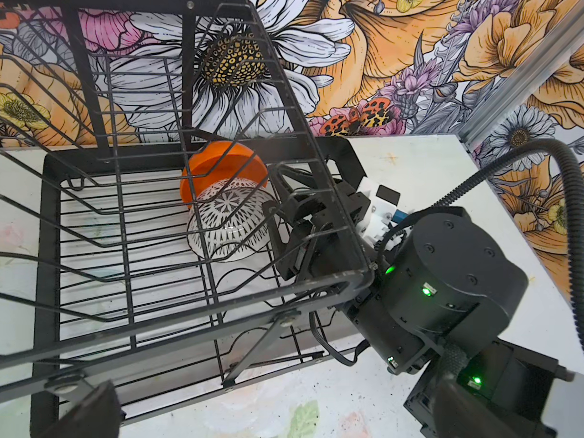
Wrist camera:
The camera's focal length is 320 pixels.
> Forward gap along the tool axis between gripper tips and the plain orange round bowl seen at (209,173) in mm?
288
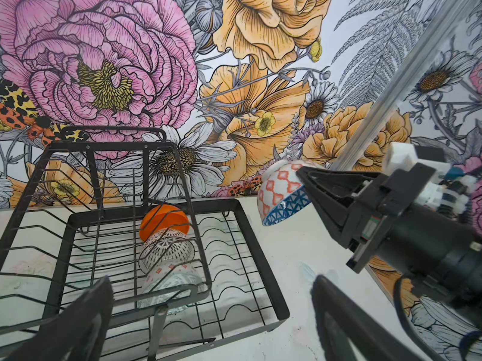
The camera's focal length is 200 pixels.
> Forward gap along the tool axis between gripper tips and the orange bowl seen at (165,216) in mm?
290
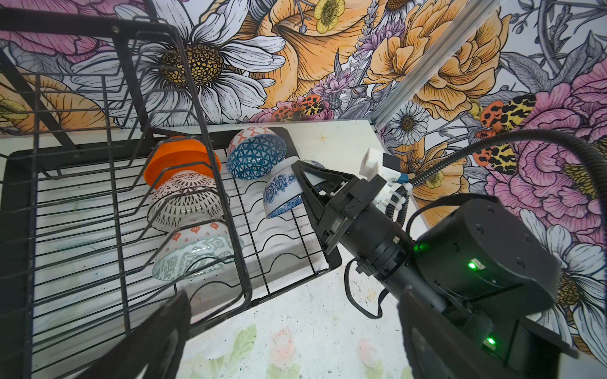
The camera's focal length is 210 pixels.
> Forward gap along the tool axis between gripper tips and the orange bowl seen at (184,152) in mm?
238
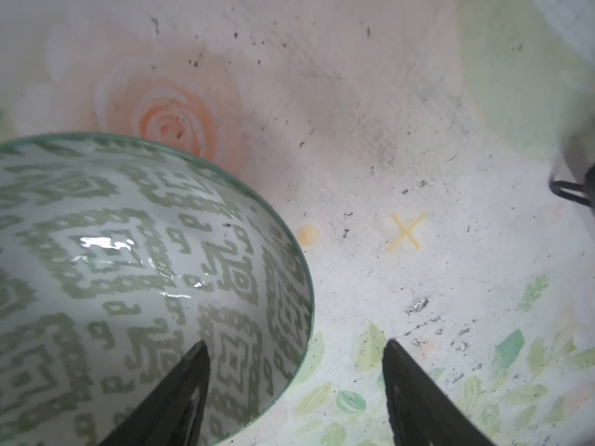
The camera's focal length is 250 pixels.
> Forward gap along the tool axis between gripper tips and the grey-green patterned bowl seen at (119,254) in mm?
34
